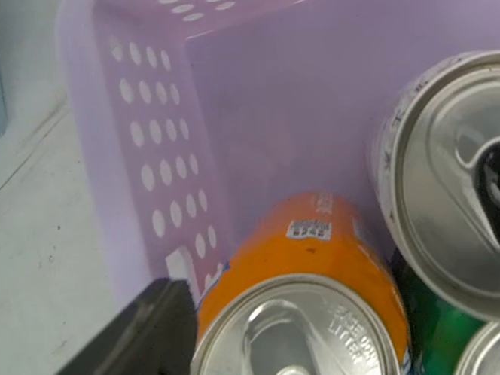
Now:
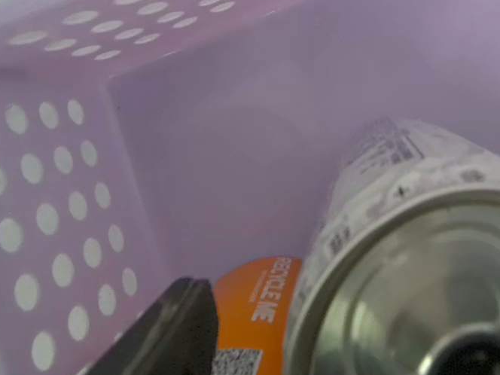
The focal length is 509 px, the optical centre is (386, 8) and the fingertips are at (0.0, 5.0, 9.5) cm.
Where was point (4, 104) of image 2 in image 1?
[128, 40]
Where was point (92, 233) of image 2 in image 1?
[180, 154]
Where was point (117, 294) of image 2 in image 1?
[196, 205]
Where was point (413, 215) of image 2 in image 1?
[466, 69]
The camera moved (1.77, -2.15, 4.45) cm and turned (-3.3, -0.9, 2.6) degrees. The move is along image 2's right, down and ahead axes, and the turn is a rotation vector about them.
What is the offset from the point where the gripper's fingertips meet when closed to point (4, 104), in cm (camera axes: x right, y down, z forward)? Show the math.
In image 1: (128, 40)
Lens distortion: small
With the camera's turn undone = (128, 40) rotated by (3.3, 0.9, -2.6) degrees = (140, 22)
Parallax in x = 140 - 4 = 136 px
Pixels from centre = 140 - 386 = -246 px
Depth = (focal length * move right - pixels from centre * move ahead) / parallax = (509 * 1.77 - (-246) * 4.45) / 136 = (900.93 - (-1094.7)) / 136 = 1995.63 / 136 = 14.7 cm
Right of the camera ~ -11.2 cm
Down from the camera ~ 2.6 cm
From the fingertips = (right, down, depth) - fingertips = (-11.2, 2.6, 14.7) - (0.0, 5.0, 9.5) = (-11.2, -2.4, 5.2) cm
If I closed now, would that point be between the fingertips? no
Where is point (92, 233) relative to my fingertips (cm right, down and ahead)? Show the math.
In image 1: (180, 154)
Lens distortion: small
With the camera's turn undone = (180, 154) rotated by (3.3, 0.9, -2.6) degrees = (198, 131)
Parallax in x = 198 - 92 = 106 px
Pixels from centre = 198 - 386 = -188 px
Depth = (focal length * move right - pixels from centre * move ahead) / parallax = (509 * 1.77 - (-188) * 4.45) / 106 = (900.93 - (-836.6)) / 106 = 1737.53 / 106 = 16.4 cm
Right of the camera ~ -9.5 cm
Down from the camera ~ 6.8 cm
From the fingertips = (right, down, depth) - fingertips = (-9.5, 6.8, 16.4) - (0.0, 5.0, 9.5) = (-9.5, 1.8, 6.9) cm
If I closed now, would that point be between the fingertips? no
